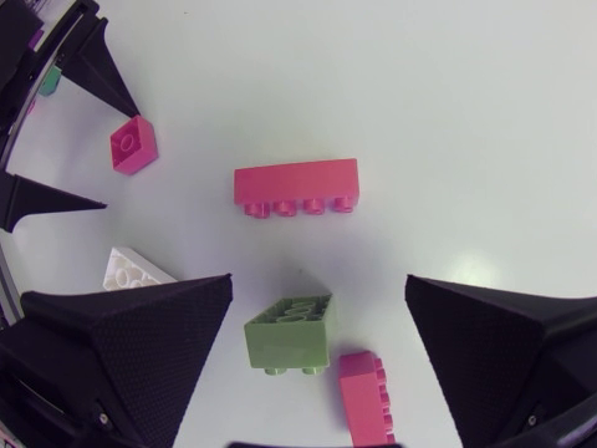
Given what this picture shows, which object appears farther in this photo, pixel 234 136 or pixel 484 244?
pixel 234 136

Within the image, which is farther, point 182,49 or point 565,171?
point 182,49

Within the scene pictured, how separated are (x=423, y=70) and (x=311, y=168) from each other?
11.4 centimetres

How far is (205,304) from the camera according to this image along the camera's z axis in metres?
0.092

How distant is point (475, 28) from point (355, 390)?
27.1cm

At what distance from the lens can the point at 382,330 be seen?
15.3 cm

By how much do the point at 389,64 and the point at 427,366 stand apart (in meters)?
0.201

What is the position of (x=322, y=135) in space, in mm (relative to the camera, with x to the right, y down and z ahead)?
(15, -55, 169)

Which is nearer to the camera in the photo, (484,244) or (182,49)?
(484,244)

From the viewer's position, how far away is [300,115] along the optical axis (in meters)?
0.173

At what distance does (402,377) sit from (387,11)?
26.4 cm

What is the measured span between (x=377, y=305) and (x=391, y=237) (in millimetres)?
41

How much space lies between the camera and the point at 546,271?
0.134 metres

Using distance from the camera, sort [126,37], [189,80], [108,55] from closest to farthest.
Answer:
[108,55], [189,80], [126,37]

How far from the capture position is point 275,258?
6.59 inches

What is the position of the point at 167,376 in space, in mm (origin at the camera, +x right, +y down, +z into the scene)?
(-38, 44, 66)

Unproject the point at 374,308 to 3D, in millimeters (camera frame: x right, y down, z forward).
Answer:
(43, 49, 155)

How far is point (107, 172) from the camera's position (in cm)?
20.0

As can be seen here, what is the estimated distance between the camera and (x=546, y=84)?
141 millimetres

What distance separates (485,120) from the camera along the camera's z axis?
15.0cm

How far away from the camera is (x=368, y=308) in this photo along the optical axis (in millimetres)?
155

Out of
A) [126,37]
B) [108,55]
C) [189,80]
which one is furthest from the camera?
[126,37]

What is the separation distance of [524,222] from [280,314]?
0.528 ft
